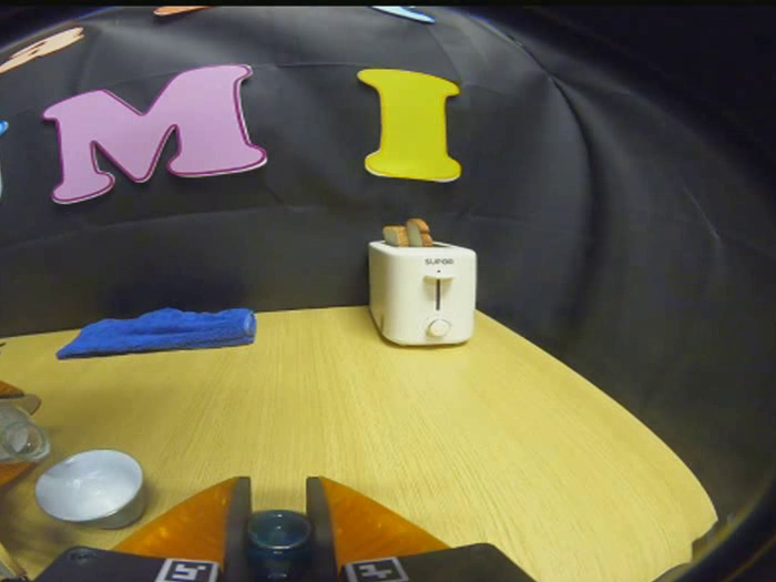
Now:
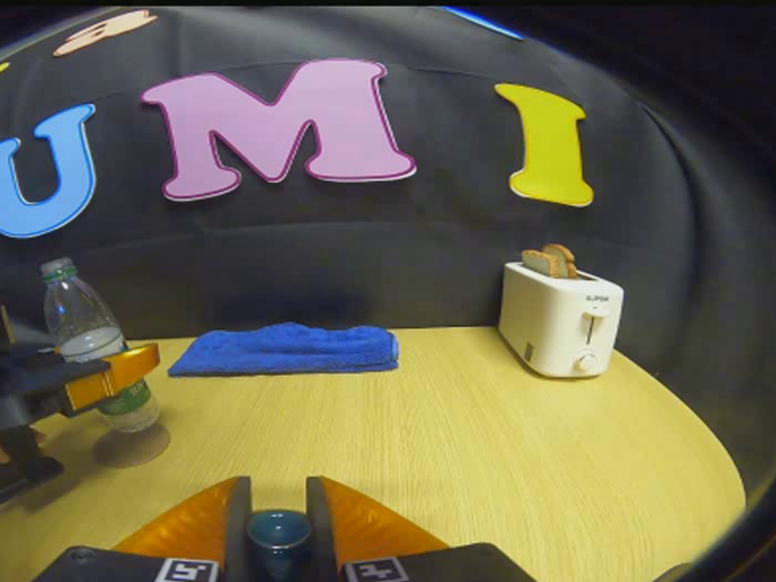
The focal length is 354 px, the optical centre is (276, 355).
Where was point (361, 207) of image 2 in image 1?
[221, 198]
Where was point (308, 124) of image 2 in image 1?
[172, 128]
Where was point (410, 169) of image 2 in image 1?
[261, 159]
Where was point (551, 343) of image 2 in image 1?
[397, 310]
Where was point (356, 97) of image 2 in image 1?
[218, 99]
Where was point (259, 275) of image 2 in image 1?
[136, 266]
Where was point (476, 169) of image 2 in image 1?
[333, 153]
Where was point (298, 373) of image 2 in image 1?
[164, 350]
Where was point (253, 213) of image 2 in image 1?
[128, 210]
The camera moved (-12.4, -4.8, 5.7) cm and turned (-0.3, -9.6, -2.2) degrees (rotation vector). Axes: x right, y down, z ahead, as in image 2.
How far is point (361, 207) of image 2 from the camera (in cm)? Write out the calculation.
Match in image 1: (221, 198)
Lens distortion: too large to triangulate
Depth by eye: about 50.1 cm
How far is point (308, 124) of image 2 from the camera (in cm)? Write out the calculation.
Match in image 1: (172, 128)
Lens distortion: too large to triangulate
Depth by eye: about 42.5 cm
